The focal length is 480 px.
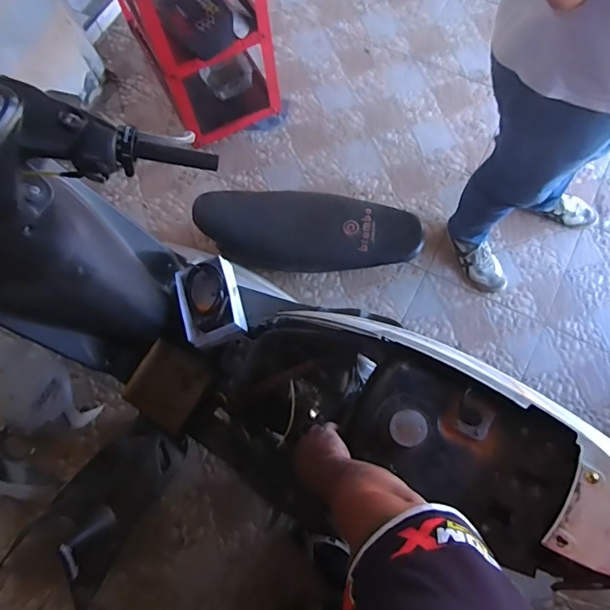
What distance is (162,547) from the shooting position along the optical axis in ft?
4.473

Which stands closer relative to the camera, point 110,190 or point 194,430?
point 194,430

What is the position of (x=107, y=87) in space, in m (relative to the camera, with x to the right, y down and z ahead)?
(-0.796, -0.875, 1.965)

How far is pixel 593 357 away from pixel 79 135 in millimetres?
1584

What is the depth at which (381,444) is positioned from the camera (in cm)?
72.6

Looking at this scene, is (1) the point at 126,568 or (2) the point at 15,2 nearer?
(1) the point at 126,568

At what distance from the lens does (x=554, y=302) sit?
160.4 cm

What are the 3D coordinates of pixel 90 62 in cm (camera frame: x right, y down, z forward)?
(-81.4, -91.6, 185.3)

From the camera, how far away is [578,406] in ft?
4.879

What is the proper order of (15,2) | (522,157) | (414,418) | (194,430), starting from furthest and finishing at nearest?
1. (15,2)
2. (194,430)
3. (522,157)
4. (414,418)

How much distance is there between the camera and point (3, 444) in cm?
144.0

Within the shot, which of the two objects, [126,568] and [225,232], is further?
[225,232]

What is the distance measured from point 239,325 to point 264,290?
10.93 inches

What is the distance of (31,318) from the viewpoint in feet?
3.434

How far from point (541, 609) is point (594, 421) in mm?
577

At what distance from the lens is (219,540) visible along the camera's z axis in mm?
1369

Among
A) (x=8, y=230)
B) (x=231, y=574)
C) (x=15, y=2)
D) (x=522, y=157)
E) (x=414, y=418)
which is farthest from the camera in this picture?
(x=15, y=2)

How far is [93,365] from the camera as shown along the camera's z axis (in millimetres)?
1256

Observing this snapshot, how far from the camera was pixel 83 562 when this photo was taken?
130.9 cm

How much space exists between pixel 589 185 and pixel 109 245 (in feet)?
5.417

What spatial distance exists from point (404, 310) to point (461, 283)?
0.729ft

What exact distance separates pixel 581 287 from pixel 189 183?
145.7cm

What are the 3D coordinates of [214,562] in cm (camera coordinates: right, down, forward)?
(-25.8, 73.7, 134.7)
